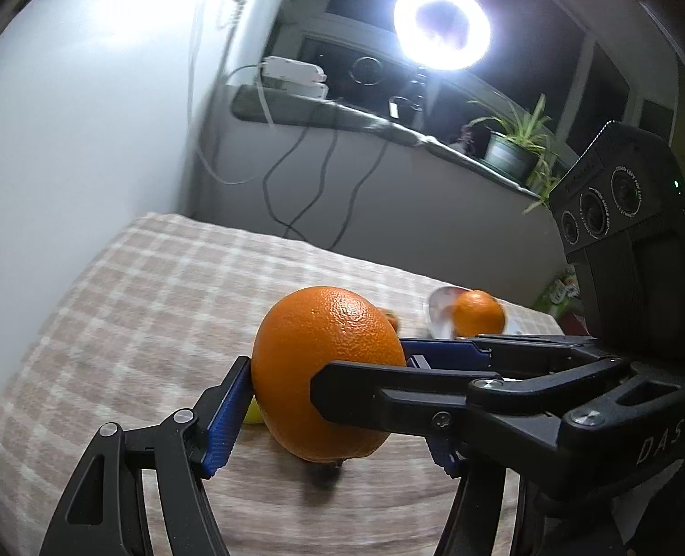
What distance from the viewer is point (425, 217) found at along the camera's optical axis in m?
0.674

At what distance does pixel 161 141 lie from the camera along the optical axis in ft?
1.121

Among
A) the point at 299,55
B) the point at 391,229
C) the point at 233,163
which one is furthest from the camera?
the point at 299,55

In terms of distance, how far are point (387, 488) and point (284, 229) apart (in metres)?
0.585

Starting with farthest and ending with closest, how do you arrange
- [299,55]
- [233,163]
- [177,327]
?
1. [299,55]
2. [233,163]
3. [177,327]

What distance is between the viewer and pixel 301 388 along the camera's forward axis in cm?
8.5

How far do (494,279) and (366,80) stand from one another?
3.524ft

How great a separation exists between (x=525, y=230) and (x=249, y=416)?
0.855m

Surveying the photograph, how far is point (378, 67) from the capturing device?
1056 millimetres

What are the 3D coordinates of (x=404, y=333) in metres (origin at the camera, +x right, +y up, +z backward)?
(0.070, -0.063, -0.306)

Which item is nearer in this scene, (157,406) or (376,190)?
(157,406)

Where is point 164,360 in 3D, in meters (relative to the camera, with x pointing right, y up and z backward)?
(-0.143, -0.065, -0.183)

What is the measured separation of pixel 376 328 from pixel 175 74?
1.539 ft

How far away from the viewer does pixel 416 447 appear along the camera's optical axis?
0.192 metres

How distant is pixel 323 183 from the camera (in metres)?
0.592

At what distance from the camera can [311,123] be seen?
0.513 metres

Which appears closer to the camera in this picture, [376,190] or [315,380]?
[315,380]

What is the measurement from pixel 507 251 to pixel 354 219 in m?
0.489

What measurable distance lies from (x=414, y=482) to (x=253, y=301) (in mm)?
225

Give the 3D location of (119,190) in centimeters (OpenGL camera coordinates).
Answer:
(-29.4, 12.0, -26.8)

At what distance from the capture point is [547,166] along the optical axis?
1.724 ft

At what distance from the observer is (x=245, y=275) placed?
0.297m

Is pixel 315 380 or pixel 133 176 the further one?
pixel 133 176
